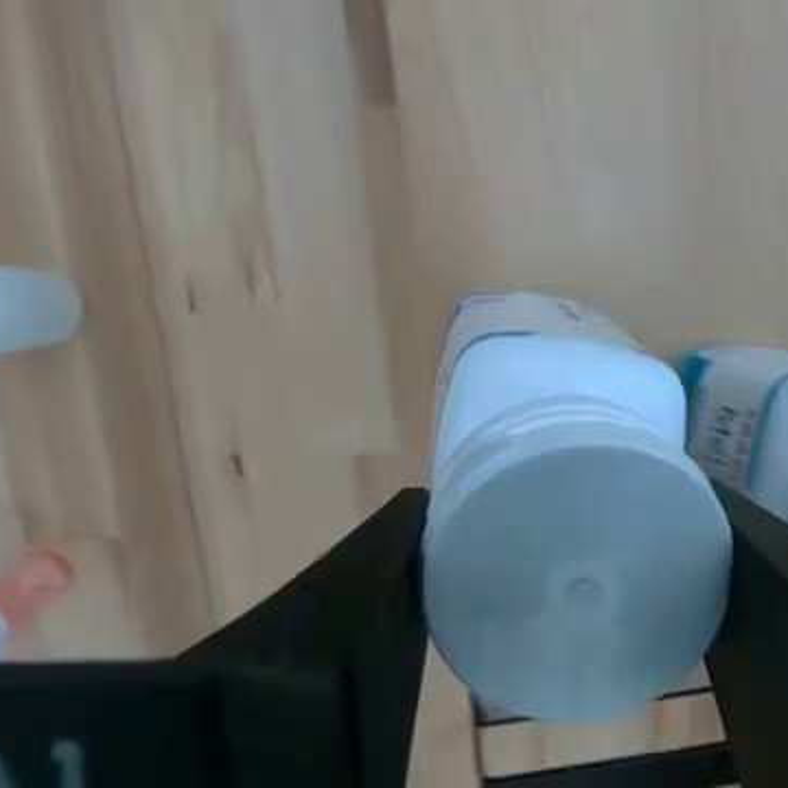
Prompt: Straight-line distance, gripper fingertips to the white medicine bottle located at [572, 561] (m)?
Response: 0.025

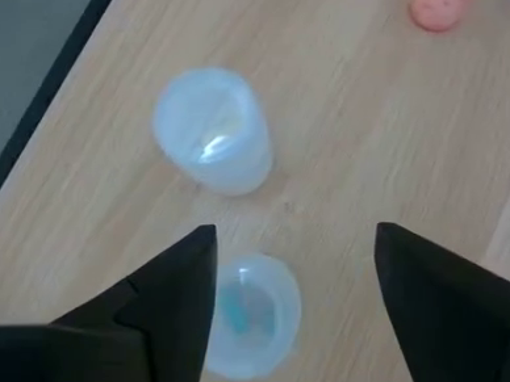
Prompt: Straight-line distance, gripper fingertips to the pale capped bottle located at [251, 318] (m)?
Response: 0.071

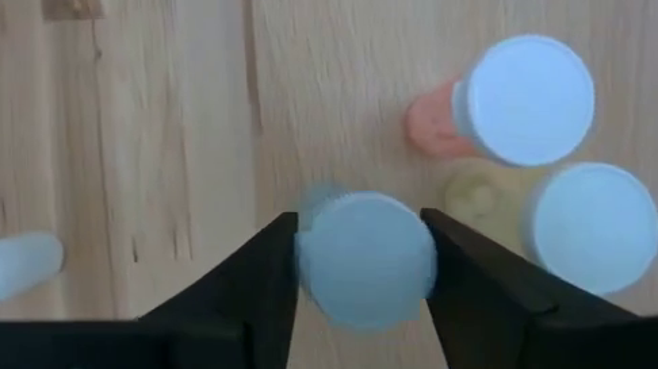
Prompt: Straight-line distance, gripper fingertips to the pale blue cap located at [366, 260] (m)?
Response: 0.023

